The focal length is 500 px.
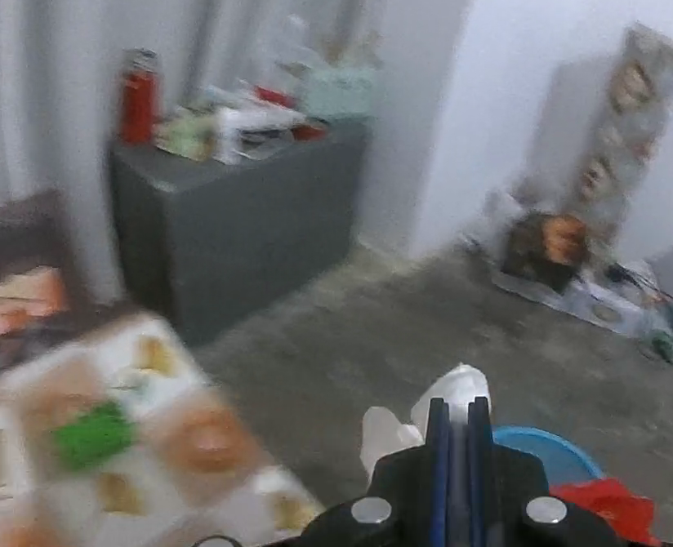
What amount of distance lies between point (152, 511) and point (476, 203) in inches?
54.07

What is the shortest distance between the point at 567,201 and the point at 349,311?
2.400 ft

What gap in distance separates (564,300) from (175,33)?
1.219m

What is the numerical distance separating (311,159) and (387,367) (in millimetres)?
486

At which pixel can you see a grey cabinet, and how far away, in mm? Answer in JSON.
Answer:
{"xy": [236, 228], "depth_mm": 1006}

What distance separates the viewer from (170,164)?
3.044 feet

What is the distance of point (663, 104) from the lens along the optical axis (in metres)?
1.062

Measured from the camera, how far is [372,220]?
4.679ft

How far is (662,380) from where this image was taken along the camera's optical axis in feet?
3.632

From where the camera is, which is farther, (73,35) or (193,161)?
(193,161)

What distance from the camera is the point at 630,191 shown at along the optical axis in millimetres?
1234

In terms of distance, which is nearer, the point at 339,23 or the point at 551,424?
the point at 551,424

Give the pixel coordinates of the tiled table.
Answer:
[32,491]

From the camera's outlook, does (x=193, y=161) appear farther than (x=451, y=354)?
No

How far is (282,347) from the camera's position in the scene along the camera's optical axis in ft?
3.703

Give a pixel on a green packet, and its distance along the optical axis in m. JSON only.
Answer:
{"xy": [87, 432], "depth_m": 0.360}

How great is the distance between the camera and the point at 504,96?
4.234 feet

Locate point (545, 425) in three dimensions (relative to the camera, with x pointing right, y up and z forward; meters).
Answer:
(0.444, -0.335, 0.989)

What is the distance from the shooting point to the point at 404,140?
1254 millimetres

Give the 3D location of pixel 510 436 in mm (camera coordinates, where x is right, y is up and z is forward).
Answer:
(263, -256, 720)
